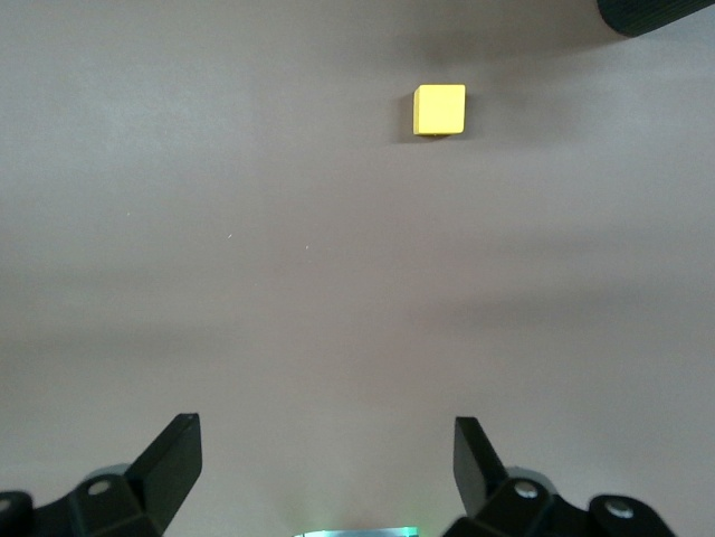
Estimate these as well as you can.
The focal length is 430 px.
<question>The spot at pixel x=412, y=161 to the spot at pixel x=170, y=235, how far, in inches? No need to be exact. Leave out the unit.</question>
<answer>13</answer>
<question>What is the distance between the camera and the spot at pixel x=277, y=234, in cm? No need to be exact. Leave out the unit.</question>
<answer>55</answer>
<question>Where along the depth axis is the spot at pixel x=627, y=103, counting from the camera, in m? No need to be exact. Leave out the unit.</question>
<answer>0.51</answer>
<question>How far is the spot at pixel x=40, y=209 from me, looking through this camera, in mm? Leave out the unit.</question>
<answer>546</answer>
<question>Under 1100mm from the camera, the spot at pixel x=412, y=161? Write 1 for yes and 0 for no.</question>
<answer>1</answer>
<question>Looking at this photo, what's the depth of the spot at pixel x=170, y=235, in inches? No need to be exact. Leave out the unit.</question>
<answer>22</answer>
